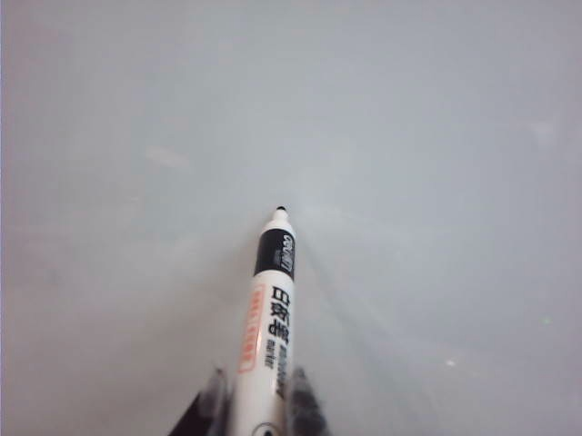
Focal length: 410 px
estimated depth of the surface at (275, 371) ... 10 cm
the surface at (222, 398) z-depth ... 9 cm
